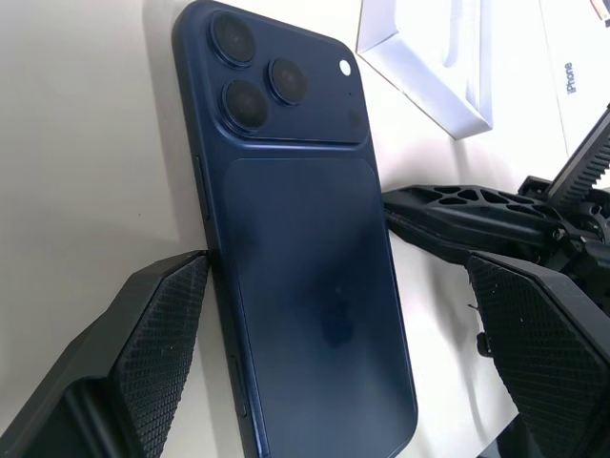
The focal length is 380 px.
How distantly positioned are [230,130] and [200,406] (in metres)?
0.072

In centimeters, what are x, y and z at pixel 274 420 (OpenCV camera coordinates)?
(-0.8, 5.0, 9.8)

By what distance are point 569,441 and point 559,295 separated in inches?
0.98

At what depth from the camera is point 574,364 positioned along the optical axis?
6.2 centimetres

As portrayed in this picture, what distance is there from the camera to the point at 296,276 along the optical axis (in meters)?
0.109

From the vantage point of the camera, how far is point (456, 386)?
17.6 cm

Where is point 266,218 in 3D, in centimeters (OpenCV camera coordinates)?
(-1.1, -0.3, 10.4)

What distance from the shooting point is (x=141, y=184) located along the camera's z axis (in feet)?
0.303

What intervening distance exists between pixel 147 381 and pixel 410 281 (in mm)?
115

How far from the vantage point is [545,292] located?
71 mm

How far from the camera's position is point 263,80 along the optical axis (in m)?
0.109

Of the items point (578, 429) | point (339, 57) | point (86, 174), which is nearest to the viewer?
point (578, 429)

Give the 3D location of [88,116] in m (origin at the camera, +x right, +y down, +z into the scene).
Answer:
(-0.051, -0.026, 0.086)

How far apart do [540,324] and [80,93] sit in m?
0.110

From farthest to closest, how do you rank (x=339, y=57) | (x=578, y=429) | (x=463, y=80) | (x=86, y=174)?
(x=463, y=80) → (x=339, y=57) → (x=86, y=174) → (x=578, y=429)

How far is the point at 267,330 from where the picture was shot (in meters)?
0.100

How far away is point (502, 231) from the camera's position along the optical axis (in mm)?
141

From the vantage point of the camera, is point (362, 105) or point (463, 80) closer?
point (362, 105)

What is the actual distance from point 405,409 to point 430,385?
0.080ft

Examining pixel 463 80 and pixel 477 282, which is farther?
pixel 463 80

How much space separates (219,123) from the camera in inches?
3.88

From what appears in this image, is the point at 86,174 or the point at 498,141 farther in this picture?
the point at 498,141

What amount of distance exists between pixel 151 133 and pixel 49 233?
34 mm
